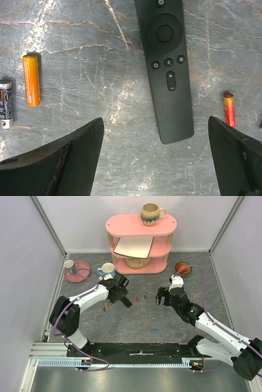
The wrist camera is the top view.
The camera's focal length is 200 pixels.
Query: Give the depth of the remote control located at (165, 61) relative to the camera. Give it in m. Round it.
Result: 0.18 m
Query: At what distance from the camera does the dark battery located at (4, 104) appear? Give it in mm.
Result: 167 mm
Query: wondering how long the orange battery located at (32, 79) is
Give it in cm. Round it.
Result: 4 cm
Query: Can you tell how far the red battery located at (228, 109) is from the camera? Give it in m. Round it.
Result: 0.23 m
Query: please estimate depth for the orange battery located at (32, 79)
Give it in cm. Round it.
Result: 16 cm
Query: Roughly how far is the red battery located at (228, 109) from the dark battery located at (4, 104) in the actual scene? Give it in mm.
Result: 215 mm
